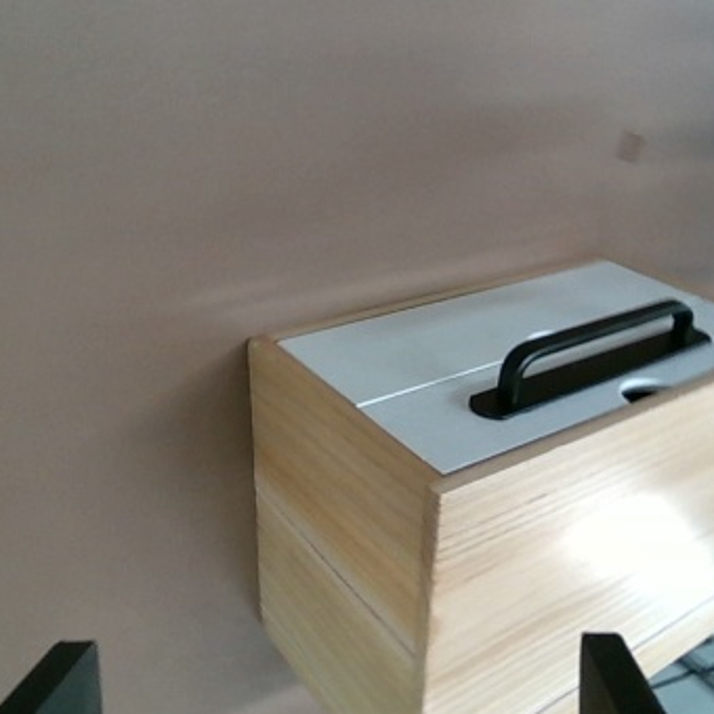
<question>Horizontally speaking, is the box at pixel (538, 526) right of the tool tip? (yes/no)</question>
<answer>yes</answer>
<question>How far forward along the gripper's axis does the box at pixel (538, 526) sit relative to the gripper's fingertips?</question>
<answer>~11.0 inches</answer>
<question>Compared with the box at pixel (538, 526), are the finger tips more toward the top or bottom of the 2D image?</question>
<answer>bottom</answer>
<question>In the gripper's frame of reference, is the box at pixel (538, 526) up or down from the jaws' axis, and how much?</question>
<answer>down: 2.4 inches</answer>
